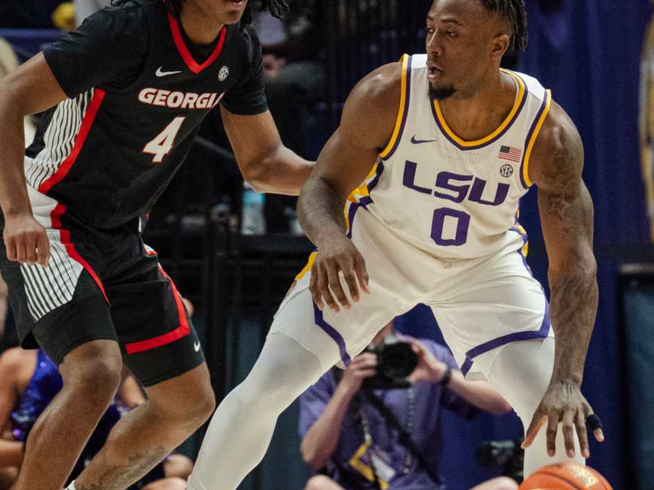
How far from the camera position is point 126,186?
11.3 metres

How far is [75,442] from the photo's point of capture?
10.9 m

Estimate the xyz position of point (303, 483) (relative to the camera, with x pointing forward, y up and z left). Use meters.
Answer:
(19.10, -1.14, 0.11)

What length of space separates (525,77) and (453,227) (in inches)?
18.4

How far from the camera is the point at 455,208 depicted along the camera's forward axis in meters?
10.8

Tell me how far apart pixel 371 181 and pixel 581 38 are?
722 centimetres

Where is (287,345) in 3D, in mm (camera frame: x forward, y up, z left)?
(10809, -273, 106)

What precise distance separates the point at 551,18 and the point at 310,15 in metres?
2.51

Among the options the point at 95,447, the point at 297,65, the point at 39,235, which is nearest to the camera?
the point at 39,235

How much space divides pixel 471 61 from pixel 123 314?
1.44m

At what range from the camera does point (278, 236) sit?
1717cm

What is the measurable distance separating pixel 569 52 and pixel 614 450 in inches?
75.8

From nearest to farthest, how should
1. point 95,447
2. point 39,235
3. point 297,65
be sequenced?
1. point 39,235
2. point 95,447
3. point 297,65

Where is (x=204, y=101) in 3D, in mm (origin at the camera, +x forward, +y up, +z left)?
(11209, 405, 344)

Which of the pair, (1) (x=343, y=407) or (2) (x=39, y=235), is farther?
(1) (x=343, y=407)

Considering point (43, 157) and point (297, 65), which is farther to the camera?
point (297, 65)

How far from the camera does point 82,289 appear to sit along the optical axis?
11.0 metres

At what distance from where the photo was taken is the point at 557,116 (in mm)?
10733

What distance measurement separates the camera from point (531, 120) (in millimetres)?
10672

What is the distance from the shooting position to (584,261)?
1057 cm

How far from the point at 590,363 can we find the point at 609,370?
498 millimetres

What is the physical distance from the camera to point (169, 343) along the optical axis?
11.4m

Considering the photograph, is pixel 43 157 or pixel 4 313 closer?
pixel 43 157
